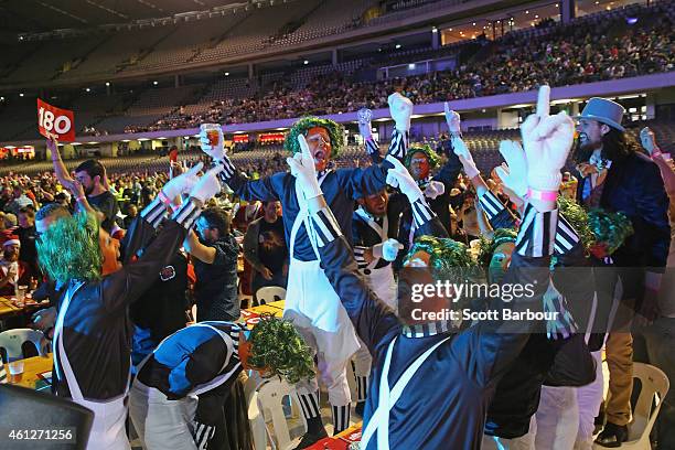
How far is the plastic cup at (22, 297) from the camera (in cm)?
604.7
